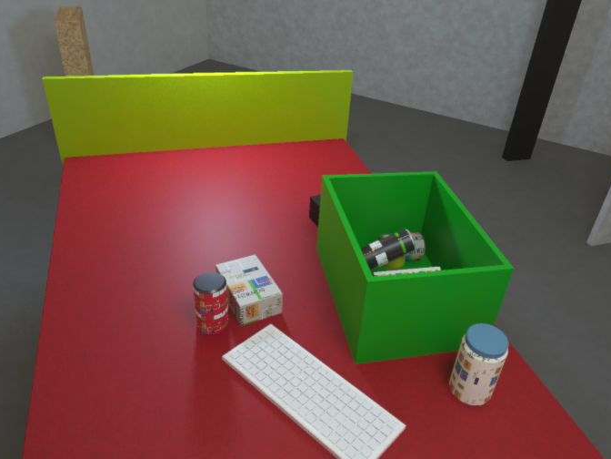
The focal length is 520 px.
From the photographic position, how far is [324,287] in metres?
1.256

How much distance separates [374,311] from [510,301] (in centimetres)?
164.8

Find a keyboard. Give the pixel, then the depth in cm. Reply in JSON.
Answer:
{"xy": [315, 396], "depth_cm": 97.2}

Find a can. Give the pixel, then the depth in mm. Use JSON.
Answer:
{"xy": [388, 249], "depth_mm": 1096}

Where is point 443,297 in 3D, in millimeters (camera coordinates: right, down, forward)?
(269, 133, 999)

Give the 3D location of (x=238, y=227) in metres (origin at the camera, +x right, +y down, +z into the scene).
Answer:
(-0.183, -0.006, 1.449)

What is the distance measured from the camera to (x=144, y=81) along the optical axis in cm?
165.9

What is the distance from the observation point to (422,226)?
54.72 inches

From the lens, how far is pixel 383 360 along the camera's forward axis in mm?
1072

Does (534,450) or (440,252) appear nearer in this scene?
(534,450)

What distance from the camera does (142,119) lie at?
1.724 metres

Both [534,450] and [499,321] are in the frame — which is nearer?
[534,450]

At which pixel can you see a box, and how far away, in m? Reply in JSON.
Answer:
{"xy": [250, 290], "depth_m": 1.148}

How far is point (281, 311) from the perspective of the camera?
1.173m

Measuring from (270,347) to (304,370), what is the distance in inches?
3.47

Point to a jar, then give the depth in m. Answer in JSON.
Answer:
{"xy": [478, 363], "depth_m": 0.921}

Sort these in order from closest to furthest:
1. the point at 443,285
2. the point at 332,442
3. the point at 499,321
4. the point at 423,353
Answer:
the point at 332,442
the point at 443,285
the point at 423,353
the point at 499,321

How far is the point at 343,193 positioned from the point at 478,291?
42.8 cm

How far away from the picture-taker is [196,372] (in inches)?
40.57

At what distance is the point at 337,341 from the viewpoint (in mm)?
1111

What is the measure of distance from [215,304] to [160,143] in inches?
35.28
